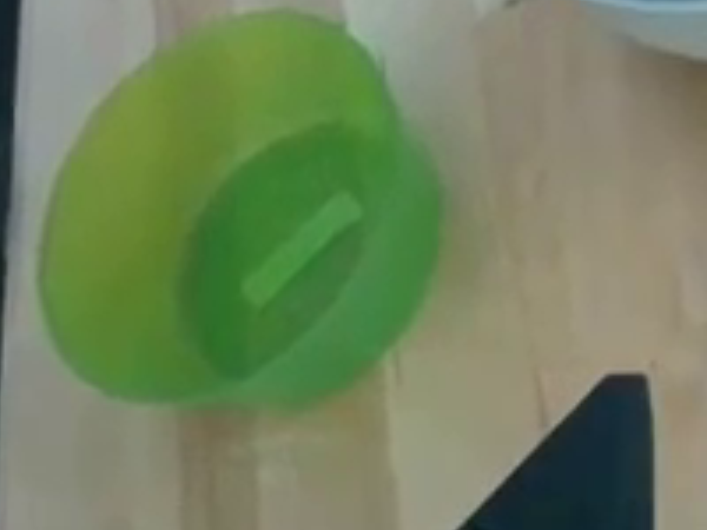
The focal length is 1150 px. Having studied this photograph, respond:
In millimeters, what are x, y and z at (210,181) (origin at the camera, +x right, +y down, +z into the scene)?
(-44, -27, 393)

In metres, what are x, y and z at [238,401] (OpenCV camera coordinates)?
(-0.029, 0.037, 0.329)

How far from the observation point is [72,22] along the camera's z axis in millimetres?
473

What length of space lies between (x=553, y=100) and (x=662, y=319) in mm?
81

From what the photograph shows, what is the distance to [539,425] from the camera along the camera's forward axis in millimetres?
306

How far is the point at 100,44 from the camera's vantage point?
460mm

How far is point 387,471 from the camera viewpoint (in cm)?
32.6

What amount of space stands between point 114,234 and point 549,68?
0.463 ft

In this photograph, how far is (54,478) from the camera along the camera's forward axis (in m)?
0.389

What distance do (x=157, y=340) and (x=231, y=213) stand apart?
0.047 metres

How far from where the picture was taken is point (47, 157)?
0.449 metres

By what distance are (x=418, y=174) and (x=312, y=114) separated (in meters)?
0.058

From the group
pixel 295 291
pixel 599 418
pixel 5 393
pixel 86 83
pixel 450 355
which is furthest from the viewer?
pixel 86 83

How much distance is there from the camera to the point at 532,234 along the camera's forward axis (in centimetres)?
32.8

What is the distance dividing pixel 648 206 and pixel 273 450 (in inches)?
5.07

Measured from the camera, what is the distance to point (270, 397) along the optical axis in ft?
1.086

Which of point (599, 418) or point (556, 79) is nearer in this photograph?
point (599, 418)

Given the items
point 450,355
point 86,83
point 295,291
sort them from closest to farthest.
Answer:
point 450,355 < point 295,291 < point 86,83

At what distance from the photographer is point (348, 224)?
36.3cm

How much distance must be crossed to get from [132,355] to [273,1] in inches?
5.40

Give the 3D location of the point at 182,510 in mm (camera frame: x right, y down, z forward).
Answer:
(-47, 71, 358)

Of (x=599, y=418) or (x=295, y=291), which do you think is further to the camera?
(x=295, y=291)

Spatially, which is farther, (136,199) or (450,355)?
(136,199)
